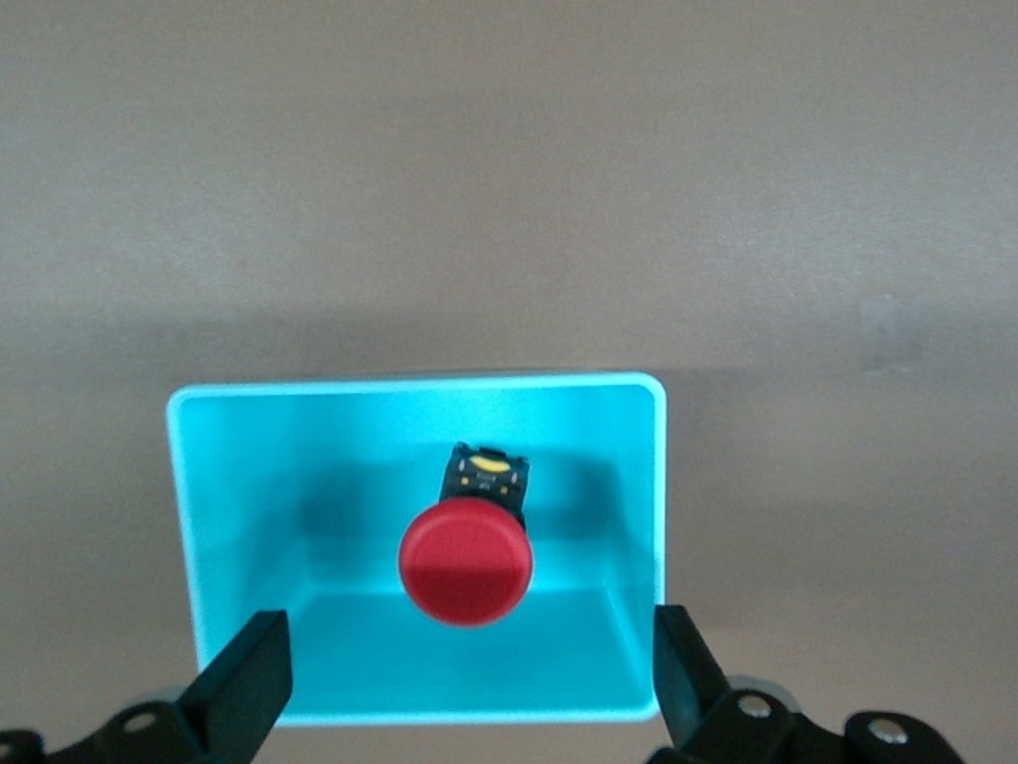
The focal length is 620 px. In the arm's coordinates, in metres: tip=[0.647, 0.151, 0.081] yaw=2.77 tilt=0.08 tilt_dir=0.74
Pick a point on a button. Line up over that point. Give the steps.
Button: at (463, 562)
Where the gripper would land: (479, 599)
Offset right in the picture: about -0.004 m
Offset up in the picture: about 0.011 m
Picture right, in the arm's axes = (cos(yaw), sin(yaw)) = (cos(2.77), sin(2.77)) = (-0.932, 0.363)
Picture up, in the arm's axes = (-sin(yaw), cos(yaw)) = (-0.363, -0.932)
Move = offset right * picture right + offset up * picture up = -0.004 * (-0.932, 0.363) + 0.011 * (-0.363, -0.932) = (0.000, -0.012) m
Target = tip + move = (0.647, 0.151) + (0.000, -0.012) = (0.647, 0.139) m
Length of the move = sqrt(0.000^2 + (-0.012)^2) = 0.012 m
Lined up before moving (within 0.02 m)? 0.012 < 0.02, so yes
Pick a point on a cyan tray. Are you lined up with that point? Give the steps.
Cyan tray: at (239, 478)
Where the gripper would land: (479, 599)
Offset right in the picture: about -0.081 m
Offset up in the picture: about 0.027 m
Picture right, in the arm's axes = (cos(yaw), sin(yaw)) = (cos(2.77), sin(2.77)) = (-0.932, 0.363)
Picture up, in the arm's axes = (-sin(yaw), cos(yaw)) = (-0.363, -0.932)
Move = offset right * picture right + offset up * picture up = -0.081 * (-0.932, 0.363) + 0.027 * (-0.363, -0.932) = (0.066, -0.055) m
Target = tip + move = (0.647, 0.151) + (0.066, -0.055) = (0.713, 0.096) m
Length of the move = sqrt(0.066^2 + (-0.055)^2) = 0.086 m
Lined up (within 0.02 m)? 0.086 >= 0.02, so no
